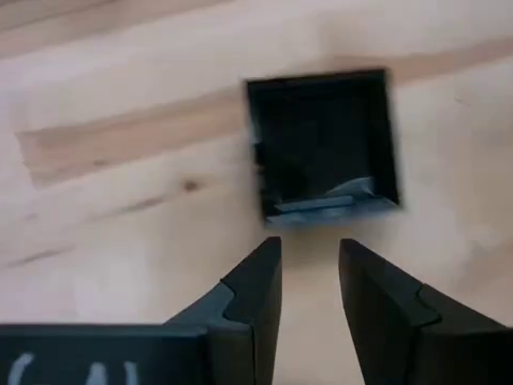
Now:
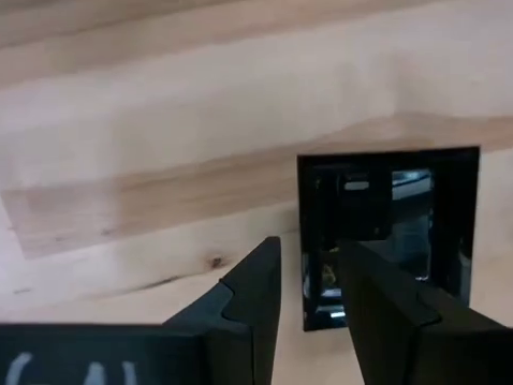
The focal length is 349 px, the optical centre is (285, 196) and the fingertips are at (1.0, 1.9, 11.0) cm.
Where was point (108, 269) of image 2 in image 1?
[101, 195]
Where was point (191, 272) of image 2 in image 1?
[169, 195]
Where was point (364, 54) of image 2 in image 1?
[297, 12]
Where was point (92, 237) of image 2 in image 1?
[88, 168]
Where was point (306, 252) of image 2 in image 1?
[262, 173]
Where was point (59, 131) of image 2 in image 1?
[63, 84]
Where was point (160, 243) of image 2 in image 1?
[143, 171]
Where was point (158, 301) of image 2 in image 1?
[147, 222]
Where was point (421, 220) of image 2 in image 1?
[355, 137]
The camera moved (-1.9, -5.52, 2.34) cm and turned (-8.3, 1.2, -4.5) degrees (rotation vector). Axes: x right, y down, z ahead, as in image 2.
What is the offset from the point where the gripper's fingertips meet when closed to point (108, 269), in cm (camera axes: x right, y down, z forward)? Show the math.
Match in image 1: (101, 195)
Lens distortion: small
Without the rotation = (101, 195) rotated by (8.3, -1.2, 4.5) degrees = (92, 129)
Parallax in y = 129 - 269 = -140 px
Pixels from centre = 129 - 196 = -67 px
Depth = (focal length * move down - pixels from centre * move ahead) / parallax = (349 * (-5.52) - (-67) * 2.34) / (-140) = (-1926.48 - (-156.78)) / (-140) = -1769.7 / (-140) = 12.6 cm
Right of the camera = (x - centre x) * depth / focal length = (108 - 285) * 12.6 / 349 = -6.4 cm
Down from the camera = (y - centre y) * depth / focal length = (269 - 196) * 12.6 / 349 = 2.6 cm
Offset = (right, down, depth) - fingertips = (-6.4, 2.6, 12.6) - (1.0, 1.9, 11.0) = (-7.4, 0.7, 1.6) cm
Between the fingers? no
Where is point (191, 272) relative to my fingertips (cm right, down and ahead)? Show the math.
Match in image 1: (169, 195)
Lens distortion: small
Without the rotation = (169, 195) rotated by (8.3, -1.2, 4.5) degrees = (162, 134)
Parallax in y = 134 - 272 = -138 px
Pixels from centre = 134 - 196 = -62 px
Depth = (focal length * move down - pixels from centre * move ahead) / parallax = (349 * (-5.52) - (-62) * 2.34) / (-138) = (-1926.48 - (-145.08)) / (-138) = -1781.4 / (-138) = 12.9 cm
Right of the camera = (x - centre x) * depth / focal length = (191 - 285) * 12.9 / 349 = -3.5 cm
Down from the camera = (y - centre y) * depth / focal length = (272 - 196) * 12.9 / 349 = 2.8 cm
Offset = (right, down, depth) - fingertips = (-3.5, 2.8, 12.9) - (1.0, 1.9, 11.0) = (-4.5, 0.9, 1.9) cm
Between the fingers? maybe
